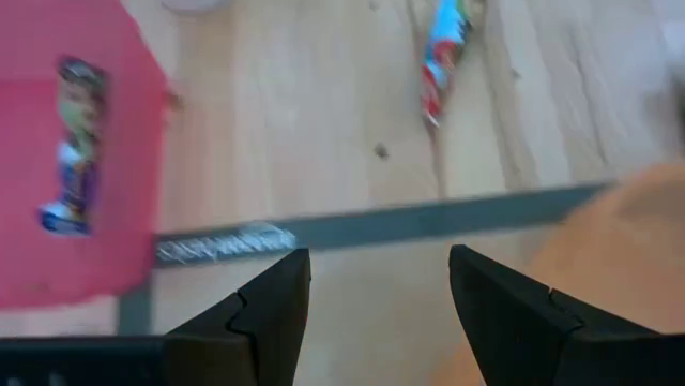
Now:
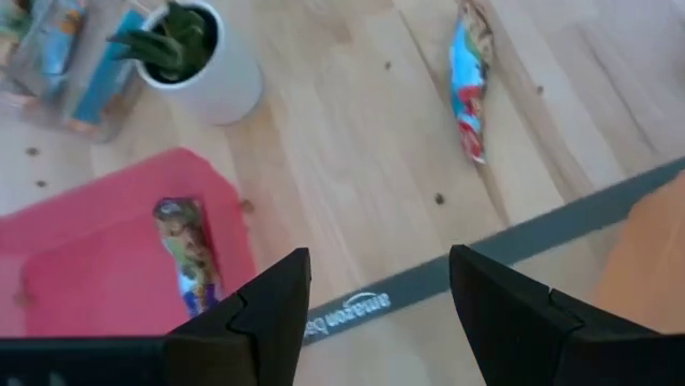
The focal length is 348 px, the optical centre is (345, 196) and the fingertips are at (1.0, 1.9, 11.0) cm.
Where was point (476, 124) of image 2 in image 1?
[440, 77]
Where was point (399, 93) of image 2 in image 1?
[375, 36]
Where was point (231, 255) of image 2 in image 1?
[137, 145]
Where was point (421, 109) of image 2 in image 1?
[392, 57]
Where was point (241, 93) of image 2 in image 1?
out of view
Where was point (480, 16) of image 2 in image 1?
out of view
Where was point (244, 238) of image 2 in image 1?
[159, 133]
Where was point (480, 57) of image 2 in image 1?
[466, 18]
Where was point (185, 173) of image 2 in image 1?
[112, 39]
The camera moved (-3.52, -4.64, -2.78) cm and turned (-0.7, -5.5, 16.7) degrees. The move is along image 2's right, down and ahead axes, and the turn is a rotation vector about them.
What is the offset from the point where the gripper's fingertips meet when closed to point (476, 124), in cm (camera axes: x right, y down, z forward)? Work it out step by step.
Same point in image 1: (440, 77)
Lens distortion: small
Corrected for the turn = (440, 77) rotated by (0.7, 5.5, -16.7) degrees = (436, 41)
Parallax in y = 41 − 124 = -83 px
Pixels from centre = 41 − 196 = -155 px
Depth = (focal length × move down − pixels from centre × move ahead) / parallax = (348 × (-4.64) − (-155) × (-2.78)) / (-83) = (-1614.72 − 430.9) / (-83) = -2045.62 / (-83) = 24.6 cm
Right of the camera = (x − centre x) × depth / focal length = (476 − 345) × 24.6 / 348 = 9.3 cm
Down from the camera = (y − centre y) × depth / focal length = (124 − 196) × 24.6 / 348 = -5.1 cm
Offset = (right, down, depth) − fingertips = (9.3, -5.1, 24.6) − (1.0, 1.9, 11.0) = (8.3, -7.0, 13.6) cm
Between the fingers? no
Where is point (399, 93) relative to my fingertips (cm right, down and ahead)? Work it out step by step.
Same point in image 1: (375, 36)
Lens distortion: small
Corrected for the turn = (375, 36) rotated by (0.7, 5.5, -16.7) degrees = (360, 23)
Parallax in y = 23 − 93 = -70 px
Pixels from centre = 23 − 196 = -173 px
Depth = (focal length × move down − pixels from centre × move ahead) / parallax = (348 × (-4.64) − (-173) × (-2.78)) / (-70) = (-1614.72 − 480.94) / (-70) = -2095.66 / (-70) = 29.9 cm
Right of the camera = (x − centre x) × depth / focal length = (399 − 345) × 29.9 / 348 = 4.6 cm
Down from the camera = (y − centre y) × depth / focal length = (93 − 196) × 29.9 / 348 = -8.8 cm
Offset = (right, down, depth) − fingertips = (4.6, -8.8, 29.9) − (1.0, 1.9, 11.0) = (3.6, -10.7, 18.9) cm
Between the fingers? no
